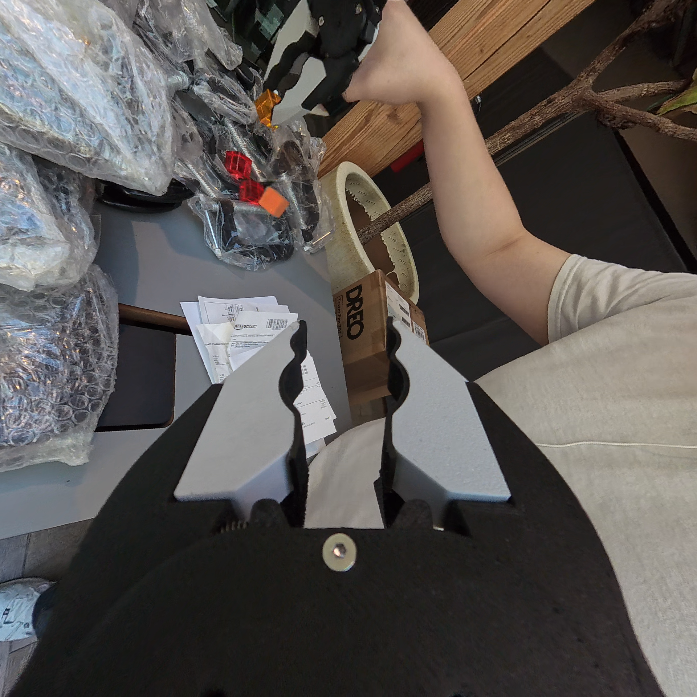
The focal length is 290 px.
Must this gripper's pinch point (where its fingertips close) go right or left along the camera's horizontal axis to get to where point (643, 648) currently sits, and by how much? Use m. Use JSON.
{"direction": "right", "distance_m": 0.168}

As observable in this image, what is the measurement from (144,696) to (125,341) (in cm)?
29.7

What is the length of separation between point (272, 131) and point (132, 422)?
1.406ft

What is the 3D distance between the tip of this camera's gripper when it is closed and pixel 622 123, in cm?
122.1

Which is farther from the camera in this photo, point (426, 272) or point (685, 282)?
point (426, 272)

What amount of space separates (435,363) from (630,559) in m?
0.227

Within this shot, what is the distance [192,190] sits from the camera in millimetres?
331

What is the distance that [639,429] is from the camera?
0.790ft

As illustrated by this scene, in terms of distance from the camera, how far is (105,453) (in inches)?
9.21

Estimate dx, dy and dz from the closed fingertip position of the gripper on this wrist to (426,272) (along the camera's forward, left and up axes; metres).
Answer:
(1.992, -0.569, 0.546)

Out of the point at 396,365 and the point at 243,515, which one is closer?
the point at 243,515

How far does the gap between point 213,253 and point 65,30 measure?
0.778ft

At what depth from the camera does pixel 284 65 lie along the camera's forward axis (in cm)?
31.4

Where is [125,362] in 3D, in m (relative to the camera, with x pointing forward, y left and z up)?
(0.264, 0.201, -0.012)

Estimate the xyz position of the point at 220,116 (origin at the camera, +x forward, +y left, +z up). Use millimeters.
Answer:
(413, 181, 328)

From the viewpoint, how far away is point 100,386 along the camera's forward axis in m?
0.202

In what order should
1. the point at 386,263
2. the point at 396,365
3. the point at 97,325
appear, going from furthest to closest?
the point at 386,263
the point at 97,325
the point at 396,365

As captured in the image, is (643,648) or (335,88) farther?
(335,88)

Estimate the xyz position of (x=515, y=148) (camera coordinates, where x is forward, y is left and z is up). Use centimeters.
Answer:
(184.8, -105.6, 126.3)

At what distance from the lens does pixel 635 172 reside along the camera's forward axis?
3413 mm

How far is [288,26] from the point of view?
29.0cm

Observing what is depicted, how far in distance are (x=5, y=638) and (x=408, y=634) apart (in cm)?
112.7

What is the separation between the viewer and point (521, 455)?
0.070 metres

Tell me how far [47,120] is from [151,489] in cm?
19.8

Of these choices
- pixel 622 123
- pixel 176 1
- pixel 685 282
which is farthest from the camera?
pixel 622 123

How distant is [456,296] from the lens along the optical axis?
198.1cm

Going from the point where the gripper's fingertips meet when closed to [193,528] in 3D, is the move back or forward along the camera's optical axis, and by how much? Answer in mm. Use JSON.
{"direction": "back", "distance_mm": 96}
